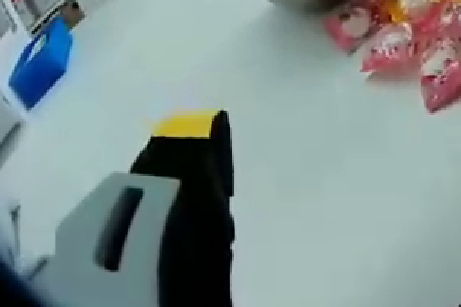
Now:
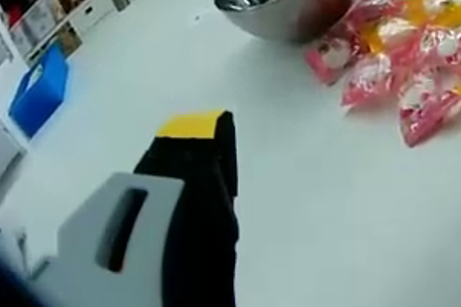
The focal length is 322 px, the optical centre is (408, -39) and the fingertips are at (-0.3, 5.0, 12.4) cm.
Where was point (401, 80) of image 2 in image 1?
[423, 48]
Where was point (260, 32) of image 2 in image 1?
[279, 0]
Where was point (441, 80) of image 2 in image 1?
out of view
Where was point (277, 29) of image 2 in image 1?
out of view
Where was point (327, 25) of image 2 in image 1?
out of view
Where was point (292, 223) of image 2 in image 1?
[308, 188]
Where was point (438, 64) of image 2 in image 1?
[460, 34]
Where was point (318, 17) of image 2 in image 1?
out of view
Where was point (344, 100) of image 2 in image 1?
[364, 66]
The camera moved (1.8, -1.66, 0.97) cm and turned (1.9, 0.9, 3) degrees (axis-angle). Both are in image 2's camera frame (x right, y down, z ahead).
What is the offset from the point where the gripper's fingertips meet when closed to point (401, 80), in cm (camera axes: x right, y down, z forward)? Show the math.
In image 1: (423, 48)
Lens distortion: small
With the camera's turn undone = (423, 48) rotated by (-1.9, -0.9, -3) degrees = (423, 59)
Shift in x = 423 - 401 = 22 px
Pixels from centre = 423 - 408 = 15 px
Depth = (focal length * move right - pixels from centre * move ahead) / shift = (322 * 1.8 - 15 * 0.97) / 22 = (579.6 - 14.55) / 22 = 565.05 / 22 = 25.7 cm
Right of the camera: about -0.6 cm
Down from the camera: about 10.0 cm
From the fingertips = (right, down, depth) - fingertips = (-0.6, 10.0, 25.7) - (-0.3, 5.0, 12.4) = (-0.3, 5.0, 13.3) cm
If I closed now, would that point be between the fingertips? no
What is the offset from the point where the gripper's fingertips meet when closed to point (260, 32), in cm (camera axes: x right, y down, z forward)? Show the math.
In image 1: (279, 0)
Lens distortion: too large to triangulate
Estimated depth: about 29.9 cm
Right of the camera: about -15.2 cm
Down from the camera: about 7.3 cm
From the fingertips = (right, down, depth) - fingertips = (-15.2, 7.3, 29.9) - (-0.3, 5.0, 12.4) = (-14.9, 2.3, 17.5) cm
If I closed now, would that point be between the fingertips? no
